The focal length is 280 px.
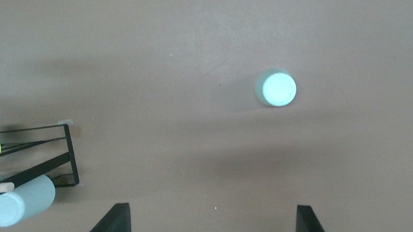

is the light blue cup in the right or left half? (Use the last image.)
left

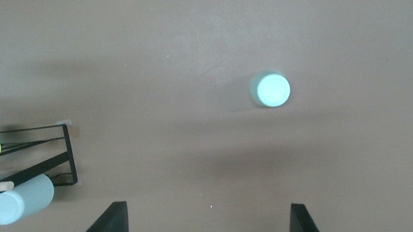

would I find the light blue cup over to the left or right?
left

